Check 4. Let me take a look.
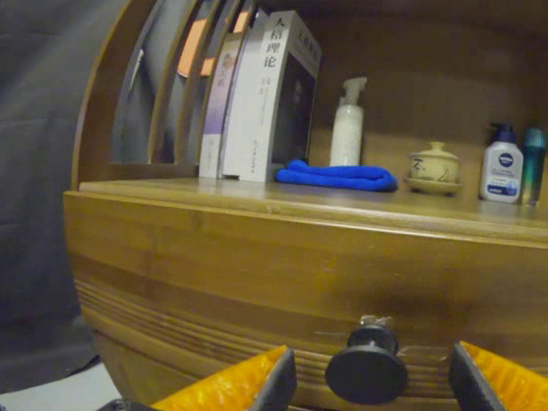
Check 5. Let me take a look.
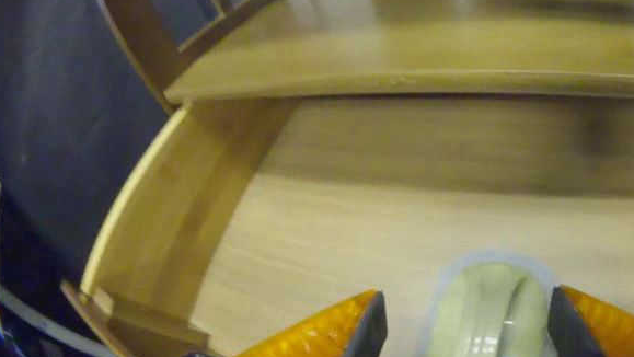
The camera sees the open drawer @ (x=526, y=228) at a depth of 199 millimetres.
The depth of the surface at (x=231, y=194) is 335 millimetres.
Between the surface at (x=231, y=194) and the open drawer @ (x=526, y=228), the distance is 258 millimetres.
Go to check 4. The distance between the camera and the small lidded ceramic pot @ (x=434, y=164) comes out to 482 millimetres.
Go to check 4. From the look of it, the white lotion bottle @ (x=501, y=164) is 427 millimetres from the camera.
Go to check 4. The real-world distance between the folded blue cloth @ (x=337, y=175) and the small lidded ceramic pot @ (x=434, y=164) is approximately 167 millimetres.
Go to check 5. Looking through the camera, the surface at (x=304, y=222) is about 292 millimetres away.
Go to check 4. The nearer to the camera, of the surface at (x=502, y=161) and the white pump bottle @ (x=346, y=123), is the surface at (x=502, y=161).
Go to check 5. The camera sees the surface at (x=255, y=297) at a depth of 268 millimetres.
